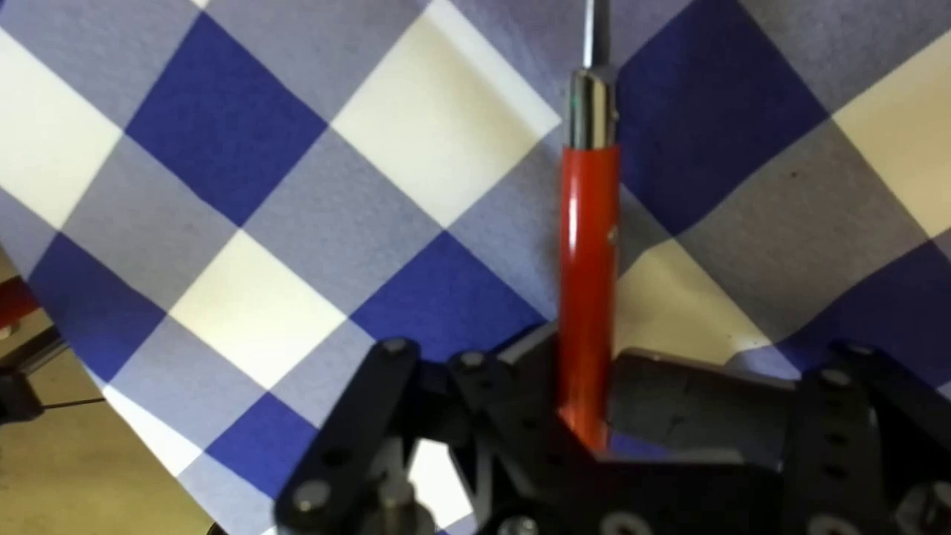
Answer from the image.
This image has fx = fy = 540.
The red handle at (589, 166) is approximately 12 mm in width.
